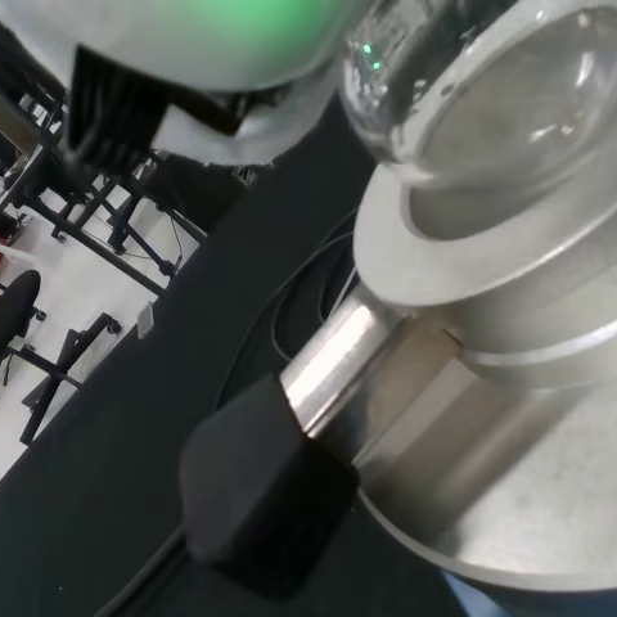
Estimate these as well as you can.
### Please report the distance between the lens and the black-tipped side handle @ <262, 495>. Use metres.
It's roughly 0.136 metres from the lens.

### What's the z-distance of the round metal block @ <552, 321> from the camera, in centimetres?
It's about 11.9 centimetres away.

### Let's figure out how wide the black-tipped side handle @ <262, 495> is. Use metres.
Close to 0.030 metres.

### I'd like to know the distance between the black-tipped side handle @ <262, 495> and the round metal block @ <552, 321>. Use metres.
Just about 0.056 metres.

